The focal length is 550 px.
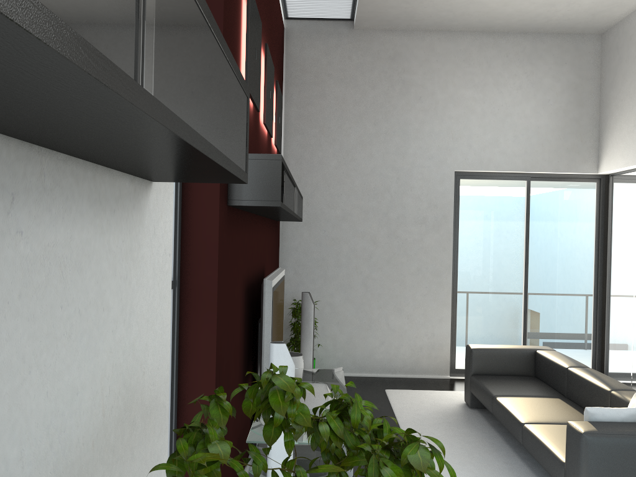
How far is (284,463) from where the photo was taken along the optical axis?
4.35 ft

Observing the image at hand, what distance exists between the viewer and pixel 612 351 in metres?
6.99

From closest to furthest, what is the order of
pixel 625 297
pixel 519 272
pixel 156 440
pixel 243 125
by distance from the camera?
pixel 243 125, pixel 156 440, pixel 625 297, pixel 519 272

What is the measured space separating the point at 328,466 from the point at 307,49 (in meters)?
6.75

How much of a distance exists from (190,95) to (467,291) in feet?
22.0

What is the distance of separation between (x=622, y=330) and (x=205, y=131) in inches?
276

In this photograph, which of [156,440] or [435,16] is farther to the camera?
[435,16]

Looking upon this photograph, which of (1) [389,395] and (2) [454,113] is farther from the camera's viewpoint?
(2) [454,113]

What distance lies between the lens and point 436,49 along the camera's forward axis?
7133mm

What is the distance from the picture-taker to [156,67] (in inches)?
31.0

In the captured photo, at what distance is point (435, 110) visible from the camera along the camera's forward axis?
7139 mm

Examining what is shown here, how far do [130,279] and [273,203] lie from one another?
1.63 m

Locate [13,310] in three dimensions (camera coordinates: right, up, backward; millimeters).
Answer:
(-541, -128, -979)

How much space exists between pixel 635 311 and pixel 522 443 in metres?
3.15

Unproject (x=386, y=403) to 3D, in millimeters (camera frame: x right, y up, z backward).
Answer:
(743, -1801, -6016)

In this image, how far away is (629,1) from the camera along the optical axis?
6.13 m

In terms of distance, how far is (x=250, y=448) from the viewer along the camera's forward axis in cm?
129

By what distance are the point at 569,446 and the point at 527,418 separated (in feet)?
3.08

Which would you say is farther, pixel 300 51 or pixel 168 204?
pixel 300 51

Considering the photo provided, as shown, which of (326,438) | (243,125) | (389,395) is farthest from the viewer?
(389,395)

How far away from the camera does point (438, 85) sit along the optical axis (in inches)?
281

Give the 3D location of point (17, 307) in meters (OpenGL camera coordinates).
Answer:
(-0.54, -0.12, -0.99)

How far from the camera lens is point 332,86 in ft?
23.4
